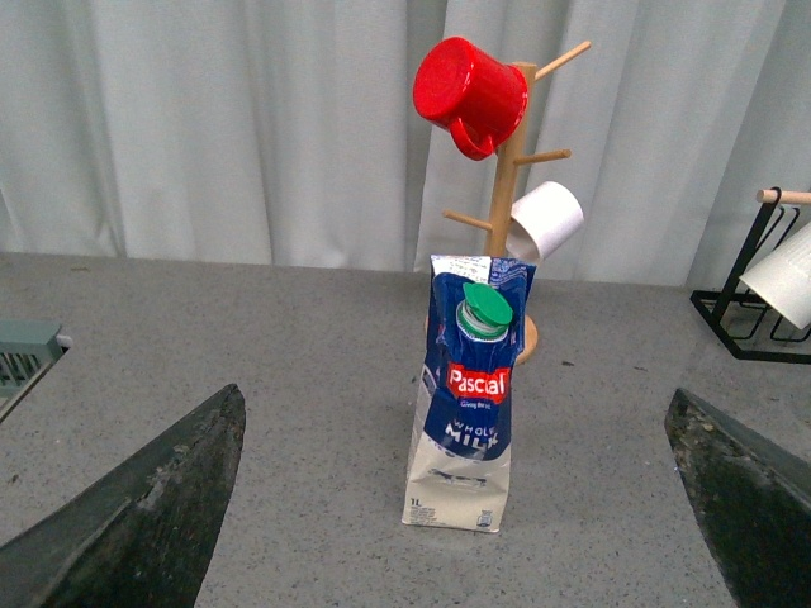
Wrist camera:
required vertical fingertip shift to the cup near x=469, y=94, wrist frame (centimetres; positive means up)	+1.9
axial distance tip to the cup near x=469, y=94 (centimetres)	33.7
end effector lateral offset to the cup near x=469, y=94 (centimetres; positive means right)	+3.9
